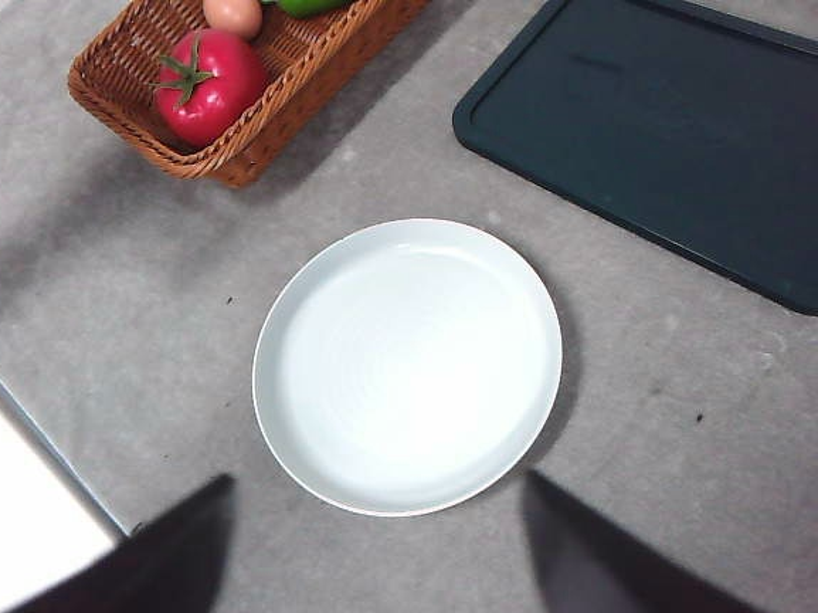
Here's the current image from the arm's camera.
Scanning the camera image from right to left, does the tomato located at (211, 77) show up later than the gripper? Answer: Yes.
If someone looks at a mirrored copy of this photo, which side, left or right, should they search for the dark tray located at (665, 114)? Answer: Left.
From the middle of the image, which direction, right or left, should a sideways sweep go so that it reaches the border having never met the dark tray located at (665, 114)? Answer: Left.
